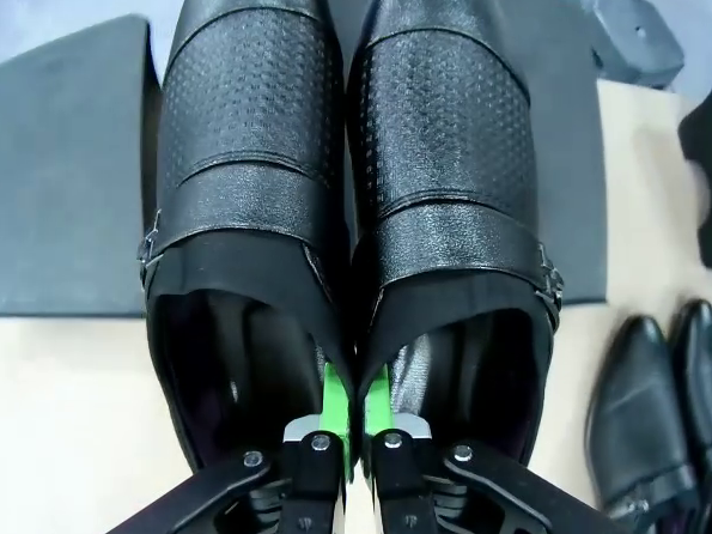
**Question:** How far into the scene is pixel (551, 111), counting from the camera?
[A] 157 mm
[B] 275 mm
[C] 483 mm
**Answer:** B

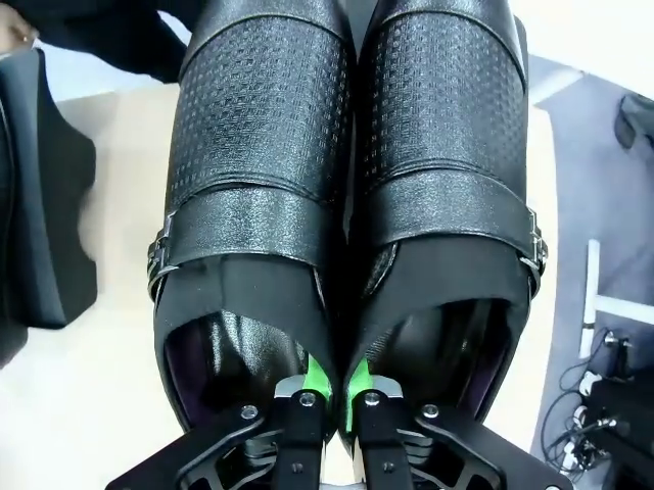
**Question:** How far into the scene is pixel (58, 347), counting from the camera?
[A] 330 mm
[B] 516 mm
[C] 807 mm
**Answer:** A

